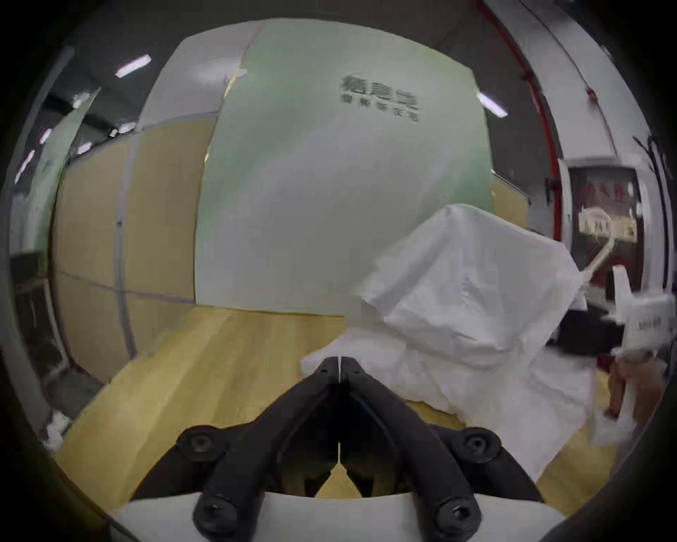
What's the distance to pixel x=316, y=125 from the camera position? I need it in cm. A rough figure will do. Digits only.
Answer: 53
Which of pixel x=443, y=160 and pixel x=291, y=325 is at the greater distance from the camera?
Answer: pixel x=443, y=160
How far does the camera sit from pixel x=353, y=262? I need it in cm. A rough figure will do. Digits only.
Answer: 61
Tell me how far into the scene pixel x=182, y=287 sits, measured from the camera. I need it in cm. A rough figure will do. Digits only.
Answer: 51
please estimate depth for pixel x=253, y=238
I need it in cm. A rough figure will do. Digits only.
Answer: 54
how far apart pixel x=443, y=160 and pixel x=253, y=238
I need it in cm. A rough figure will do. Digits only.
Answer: 73
